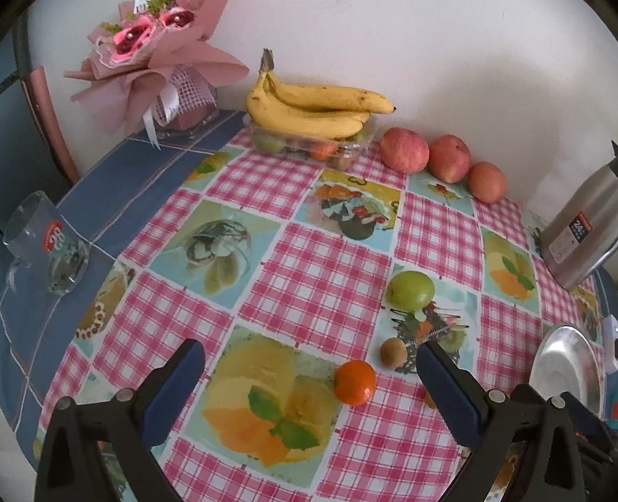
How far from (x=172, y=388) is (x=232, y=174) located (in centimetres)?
30.9

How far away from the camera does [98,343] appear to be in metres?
0.185

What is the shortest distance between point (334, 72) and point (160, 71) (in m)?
0.272

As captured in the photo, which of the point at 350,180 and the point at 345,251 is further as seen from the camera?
the point at 350,180

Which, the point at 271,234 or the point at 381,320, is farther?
the point at 271,234

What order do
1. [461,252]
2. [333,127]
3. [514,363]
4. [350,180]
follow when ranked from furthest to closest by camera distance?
[350,180]
[333,127]
[461,252]
[514,363]

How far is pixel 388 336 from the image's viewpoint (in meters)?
0.221

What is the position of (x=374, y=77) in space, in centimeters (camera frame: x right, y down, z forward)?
(10.5, -28.4, 33.4)

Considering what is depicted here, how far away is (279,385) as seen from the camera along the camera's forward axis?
189 mm

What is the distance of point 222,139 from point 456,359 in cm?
46.2

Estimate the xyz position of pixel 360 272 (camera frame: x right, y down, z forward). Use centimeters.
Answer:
(5.3, 2.2, 25.8)

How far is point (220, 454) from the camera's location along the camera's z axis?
14.8 cm

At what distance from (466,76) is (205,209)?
434 mm

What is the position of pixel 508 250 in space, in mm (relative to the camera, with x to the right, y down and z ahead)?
(298, -6, 294)

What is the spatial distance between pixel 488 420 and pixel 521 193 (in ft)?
1.654

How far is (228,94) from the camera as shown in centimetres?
44.2

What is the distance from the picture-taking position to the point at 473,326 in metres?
0.228

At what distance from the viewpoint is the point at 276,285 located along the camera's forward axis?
0.244 meters

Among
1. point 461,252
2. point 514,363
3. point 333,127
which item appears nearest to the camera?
point 514,363

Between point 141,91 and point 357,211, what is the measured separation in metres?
0.351

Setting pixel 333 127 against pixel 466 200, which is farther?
pixel 466 200

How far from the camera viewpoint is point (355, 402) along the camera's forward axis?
0.165 meters

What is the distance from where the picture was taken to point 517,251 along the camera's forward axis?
296 millimetres
